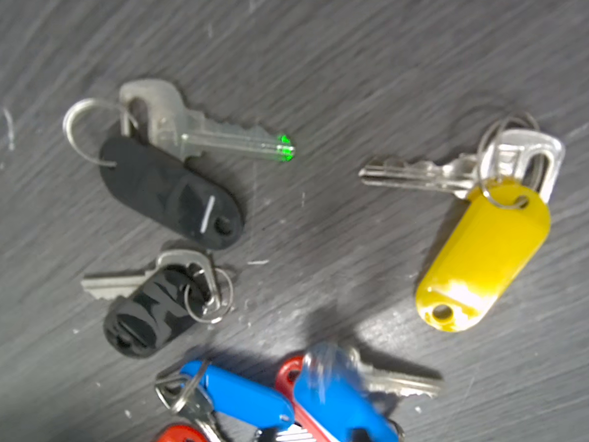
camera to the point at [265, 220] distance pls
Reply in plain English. Roughly 11.3 cm from the viewpoint.
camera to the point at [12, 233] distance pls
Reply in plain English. Roughly 13.5 cm from the viewpoint.
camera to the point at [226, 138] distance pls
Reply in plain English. Roughly 10.8 cm from the viewpoint.
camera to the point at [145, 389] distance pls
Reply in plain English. Roughly 14.6 cm from the viewpoint.
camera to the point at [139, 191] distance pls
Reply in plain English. Roughly 11.5 cm from the viewpoint.
